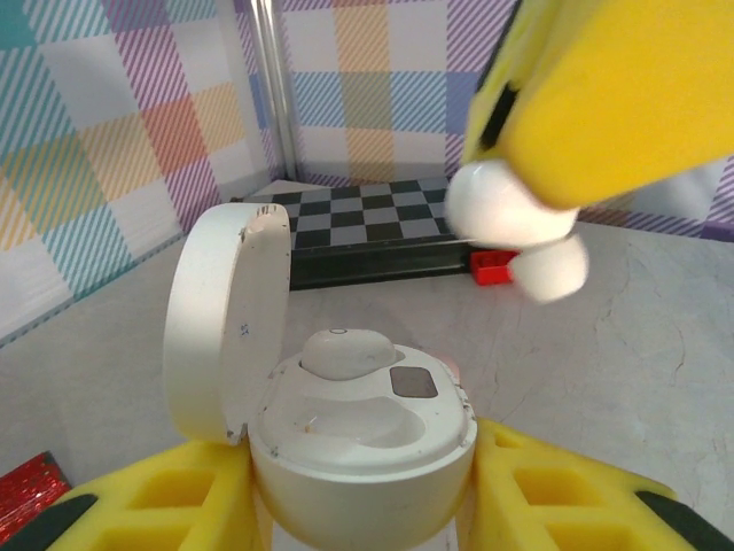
> What is the depth value of the open charging case at pixel x=367, y=470, in m?
0.061 m
> distance camera the point at x=126, y=59
Report lengths in m.
0.540 m
> Say the depth of the point at x=135, y=304. Report lengths in m.
0.501 m
> closer to camera: the point at x=72, y=381 or the point at x=665, y=436?
The point at x=665, y=436
> Using depth, how far is the open charging case at pixel x=367, y=470 from the point at x=665, y=436, in m?
0.334 m
